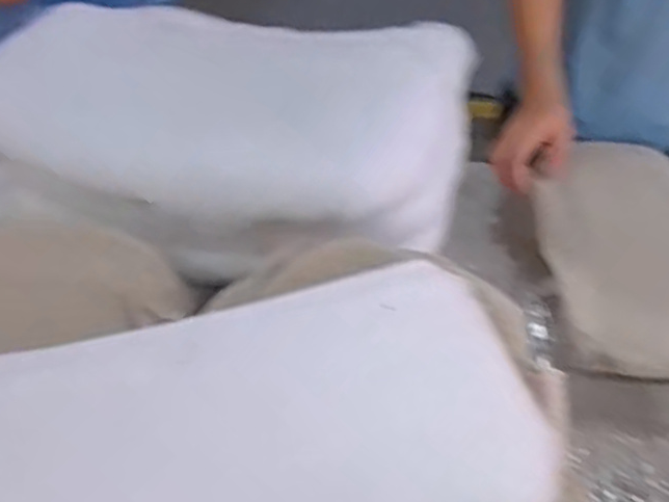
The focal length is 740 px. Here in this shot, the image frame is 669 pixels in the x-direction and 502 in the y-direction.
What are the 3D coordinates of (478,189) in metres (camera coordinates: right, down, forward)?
(0.212, -0.089, 1.120)

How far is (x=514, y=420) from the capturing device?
0.493 metres

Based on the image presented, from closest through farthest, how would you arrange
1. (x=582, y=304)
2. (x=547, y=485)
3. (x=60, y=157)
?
(x=547, y=485), (x=60, y=157), (x=582, y=304)

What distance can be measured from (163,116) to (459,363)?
0.421m

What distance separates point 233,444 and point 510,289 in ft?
2.115

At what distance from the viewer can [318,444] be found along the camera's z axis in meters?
0.496

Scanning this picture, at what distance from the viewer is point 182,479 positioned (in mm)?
474

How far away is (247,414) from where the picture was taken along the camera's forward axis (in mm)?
495

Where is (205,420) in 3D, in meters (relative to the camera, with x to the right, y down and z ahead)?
(-0.088, 0.115, 0.488)

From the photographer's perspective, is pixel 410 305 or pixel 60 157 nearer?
pixel 410 305

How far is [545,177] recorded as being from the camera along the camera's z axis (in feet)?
3.735

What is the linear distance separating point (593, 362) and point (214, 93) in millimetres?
536

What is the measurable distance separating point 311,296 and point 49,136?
1.171ft

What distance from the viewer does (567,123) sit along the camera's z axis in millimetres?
1084

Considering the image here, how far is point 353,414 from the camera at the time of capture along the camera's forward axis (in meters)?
0.501

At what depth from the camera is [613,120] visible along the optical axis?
1.200m

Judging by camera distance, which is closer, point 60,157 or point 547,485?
point 547,485

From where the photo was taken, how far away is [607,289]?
94.2 cm

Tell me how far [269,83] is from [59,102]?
9.42 inches

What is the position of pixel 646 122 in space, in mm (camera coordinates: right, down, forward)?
(487, -199, 1201)

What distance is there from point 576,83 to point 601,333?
474 millimetres

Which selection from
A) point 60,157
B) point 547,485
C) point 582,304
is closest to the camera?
point 547,485

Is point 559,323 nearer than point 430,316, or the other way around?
point 430,316
